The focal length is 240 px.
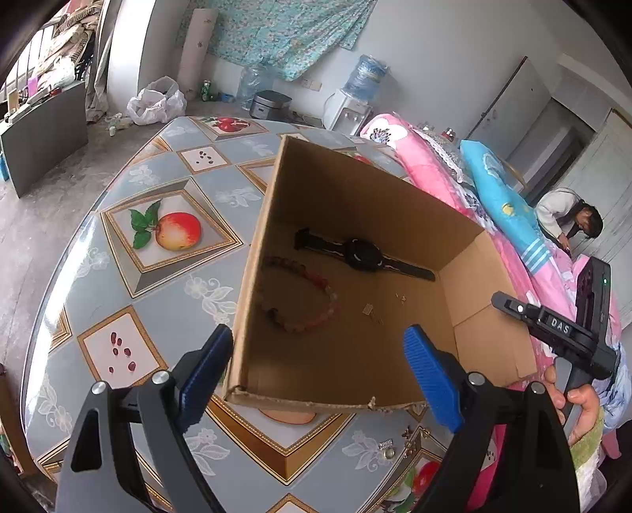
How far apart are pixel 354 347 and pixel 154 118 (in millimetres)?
1603

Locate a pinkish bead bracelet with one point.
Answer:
[331, 294]

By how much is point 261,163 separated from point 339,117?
1.72 meters

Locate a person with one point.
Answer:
(568, 221)

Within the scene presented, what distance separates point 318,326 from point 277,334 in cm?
4.1

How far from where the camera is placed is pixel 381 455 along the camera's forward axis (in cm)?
17.6

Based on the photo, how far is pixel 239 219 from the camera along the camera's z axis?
0.901 ft

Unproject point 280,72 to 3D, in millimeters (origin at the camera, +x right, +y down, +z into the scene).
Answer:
(-281, -1522, 1455)

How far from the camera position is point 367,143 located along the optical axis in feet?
1.93

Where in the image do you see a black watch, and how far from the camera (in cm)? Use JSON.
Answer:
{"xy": [362, 254], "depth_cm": 28.4}

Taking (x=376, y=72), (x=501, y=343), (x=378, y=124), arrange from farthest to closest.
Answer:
(x=376, y=72), (x=378, y=124), (x=501, y=343)

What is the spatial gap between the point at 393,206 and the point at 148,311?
27.8cm

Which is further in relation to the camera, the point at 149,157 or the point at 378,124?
the point at 378,124

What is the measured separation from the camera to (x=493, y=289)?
0.818 ft

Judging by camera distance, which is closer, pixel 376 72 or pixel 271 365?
pixel 271 365

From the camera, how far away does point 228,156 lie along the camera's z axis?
1.102 ft

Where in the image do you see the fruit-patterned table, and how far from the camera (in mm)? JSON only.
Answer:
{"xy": [166, 299], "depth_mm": 188}

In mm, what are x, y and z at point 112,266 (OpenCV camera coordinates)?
(-199, 1, 176)

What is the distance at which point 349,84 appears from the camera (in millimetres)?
1539

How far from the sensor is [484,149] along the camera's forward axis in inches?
26.42

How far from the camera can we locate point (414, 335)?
0.329ft

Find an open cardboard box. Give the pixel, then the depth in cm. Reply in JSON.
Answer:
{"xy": [355, 189], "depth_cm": 25.3}
